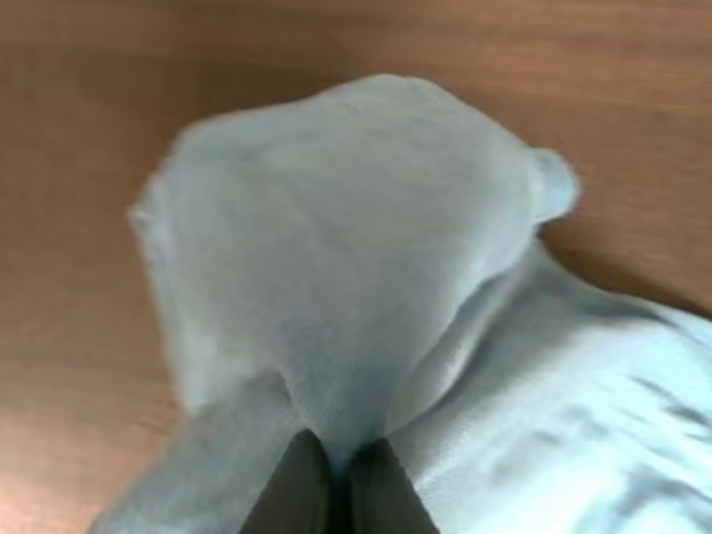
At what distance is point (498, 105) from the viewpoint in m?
0.427

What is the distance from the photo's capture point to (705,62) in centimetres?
41.2

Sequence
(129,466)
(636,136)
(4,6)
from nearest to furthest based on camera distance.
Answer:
(636,136)
(129,466)
(4,6)

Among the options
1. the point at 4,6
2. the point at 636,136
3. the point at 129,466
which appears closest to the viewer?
the point at 636,136

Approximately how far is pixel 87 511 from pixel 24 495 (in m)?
0.051

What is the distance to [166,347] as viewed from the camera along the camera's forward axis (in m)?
0.445

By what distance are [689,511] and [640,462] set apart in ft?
0.154

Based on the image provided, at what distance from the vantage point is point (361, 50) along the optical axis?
442 millimetres

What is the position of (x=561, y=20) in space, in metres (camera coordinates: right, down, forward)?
(0.133, -0.160, 0.425)

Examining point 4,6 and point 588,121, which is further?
point 4,6

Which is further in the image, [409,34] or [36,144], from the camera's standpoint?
[36,144]

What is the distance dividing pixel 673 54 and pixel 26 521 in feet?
1.795

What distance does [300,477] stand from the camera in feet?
0.286

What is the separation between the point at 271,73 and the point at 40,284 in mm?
228

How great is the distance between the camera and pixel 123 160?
460 mm

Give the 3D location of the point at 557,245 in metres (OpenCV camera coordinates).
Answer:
(0.129, -0.014, 0.415)

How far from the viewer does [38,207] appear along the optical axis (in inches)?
18.37

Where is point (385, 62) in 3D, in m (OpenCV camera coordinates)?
(0.019, -0.139, 0.439)

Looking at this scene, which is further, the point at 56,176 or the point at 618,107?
the point at 56,176

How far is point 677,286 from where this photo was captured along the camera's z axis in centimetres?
40.4

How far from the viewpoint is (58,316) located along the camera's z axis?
459 mm

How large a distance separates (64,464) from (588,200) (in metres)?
0.406

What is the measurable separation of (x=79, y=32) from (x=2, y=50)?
64 mm
